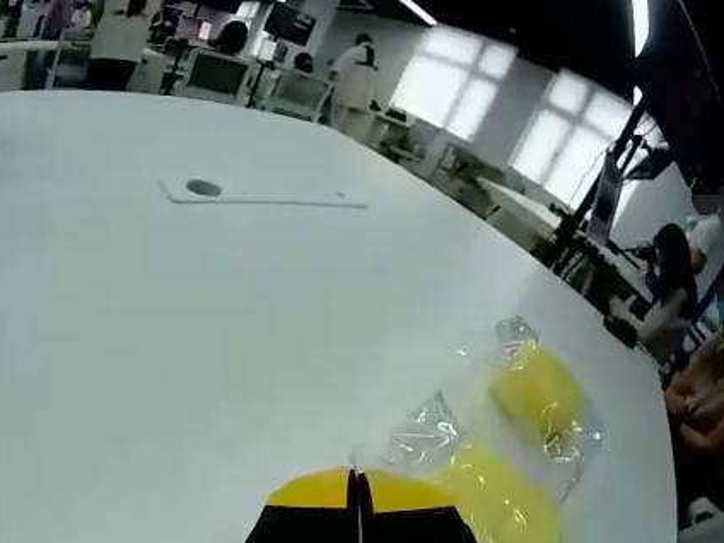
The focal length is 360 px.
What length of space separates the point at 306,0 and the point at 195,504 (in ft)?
22.431

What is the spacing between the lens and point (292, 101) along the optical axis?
9.265 ft

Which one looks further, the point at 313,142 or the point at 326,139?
the point at 326,139

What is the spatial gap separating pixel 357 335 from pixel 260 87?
370.1 centimetres

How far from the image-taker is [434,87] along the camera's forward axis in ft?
16.122

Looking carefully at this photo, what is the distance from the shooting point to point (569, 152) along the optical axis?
393.0cm

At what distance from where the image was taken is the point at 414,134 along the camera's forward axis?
15.664 feet

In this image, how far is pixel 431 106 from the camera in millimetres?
4978

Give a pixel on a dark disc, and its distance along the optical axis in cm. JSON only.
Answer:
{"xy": [204, 188], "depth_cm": 35.2}

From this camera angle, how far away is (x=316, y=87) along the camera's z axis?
285.3cm

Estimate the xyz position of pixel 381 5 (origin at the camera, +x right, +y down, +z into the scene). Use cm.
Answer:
(34.6, -459.7, 499.5)

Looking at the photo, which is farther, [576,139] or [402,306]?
[576,139]

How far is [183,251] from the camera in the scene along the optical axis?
9.73 inches

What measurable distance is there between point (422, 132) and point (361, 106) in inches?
64.53

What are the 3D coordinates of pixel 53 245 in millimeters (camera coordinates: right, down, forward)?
(-215, -24, 184)

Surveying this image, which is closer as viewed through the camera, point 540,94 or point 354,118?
point 354,118

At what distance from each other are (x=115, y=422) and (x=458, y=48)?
5893 mm

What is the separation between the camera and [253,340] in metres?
0.204

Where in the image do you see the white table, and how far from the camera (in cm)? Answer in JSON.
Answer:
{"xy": [62, 352], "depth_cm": 13.1}
